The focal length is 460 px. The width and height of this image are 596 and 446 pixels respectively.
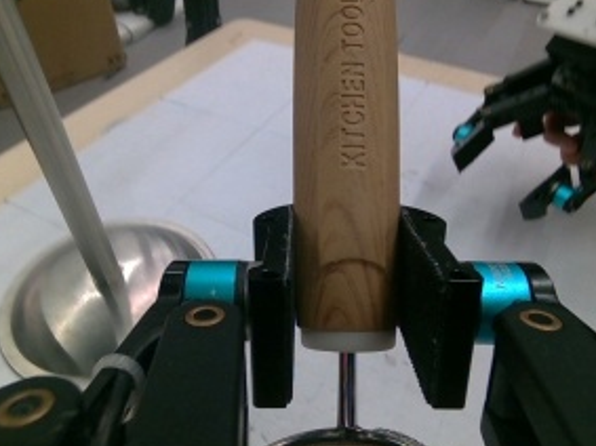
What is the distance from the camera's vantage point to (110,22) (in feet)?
5.906

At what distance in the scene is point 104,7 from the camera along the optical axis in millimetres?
1753

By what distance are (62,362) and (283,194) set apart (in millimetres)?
214

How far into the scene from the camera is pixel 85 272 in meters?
0.327

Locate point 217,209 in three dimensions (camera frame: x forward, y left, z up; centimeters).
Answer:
(38.9, 6.8, 1.2)

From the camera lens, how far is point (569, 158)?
0.331 m

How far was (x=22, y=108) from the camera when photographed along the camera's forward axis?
0.209 meters

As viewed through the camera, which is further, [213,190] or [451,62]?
[451,62]

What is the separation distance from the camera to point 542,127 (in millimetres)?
359

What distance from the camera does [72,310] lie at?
30.5cm

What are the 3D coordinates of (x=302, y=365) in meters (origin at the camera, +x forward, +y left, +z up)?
(0.288, -0.003, -0.090)

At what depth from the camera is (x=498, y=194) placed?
41.6cm

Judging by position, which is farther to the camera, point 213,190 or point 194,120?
point 194,120

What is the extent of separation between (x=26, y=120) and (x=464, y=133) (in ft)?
0.968

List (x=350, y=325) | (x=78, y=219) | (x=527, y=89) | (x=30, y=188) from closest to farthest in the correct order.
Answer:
(x=350, y=325)
(x=78, y=219)
(x=527, y=89)
(x=30, y=188)

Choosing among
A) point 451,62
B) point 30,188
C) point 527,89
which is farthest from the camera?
point 451,62

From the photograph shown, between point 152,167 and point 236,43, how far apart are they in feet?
1.064

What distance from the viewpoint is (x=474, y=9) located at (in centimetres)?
269.1

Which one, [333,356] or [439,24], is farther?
[439,24]

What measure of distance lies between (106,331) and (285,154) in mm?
234

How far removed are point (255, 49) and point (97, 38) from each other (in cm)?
147.1

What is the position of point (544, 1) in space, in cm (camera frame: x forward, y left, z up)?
(279.7, -152.8, 137.8)

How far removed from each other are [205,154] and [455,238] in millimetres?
244
